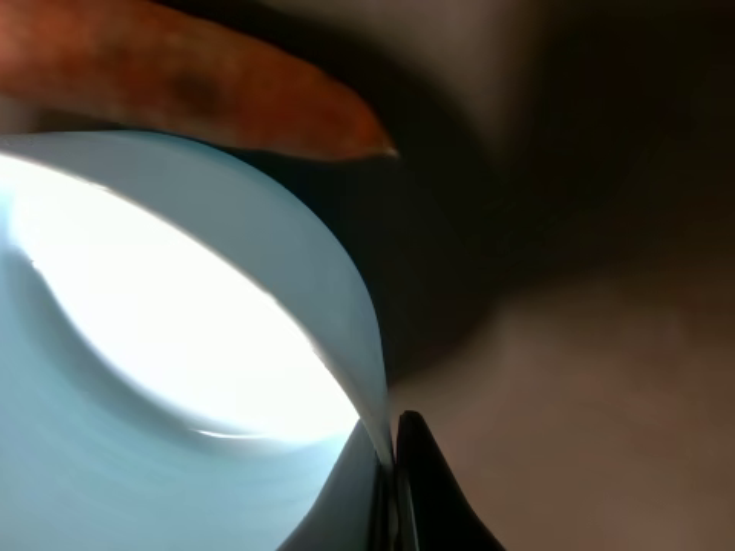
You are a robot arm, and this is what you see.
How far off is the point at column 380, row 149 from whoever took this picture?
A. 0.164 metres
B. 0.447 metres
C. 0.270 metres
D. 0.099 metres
D
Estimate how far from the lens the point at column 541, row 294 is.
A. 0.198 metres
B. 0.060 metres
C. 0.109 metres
C
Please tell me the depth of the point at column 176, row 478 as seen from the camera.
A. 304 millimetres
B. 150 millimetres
B
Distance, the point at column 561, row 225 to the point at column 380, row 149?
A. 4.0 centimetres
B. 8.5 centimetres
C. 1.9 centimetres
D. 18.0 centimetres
A
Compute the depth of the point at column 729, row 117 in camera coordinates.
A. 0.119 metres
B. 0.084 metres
B
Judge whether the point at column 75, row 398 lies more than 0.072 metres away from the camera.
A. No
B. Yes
B
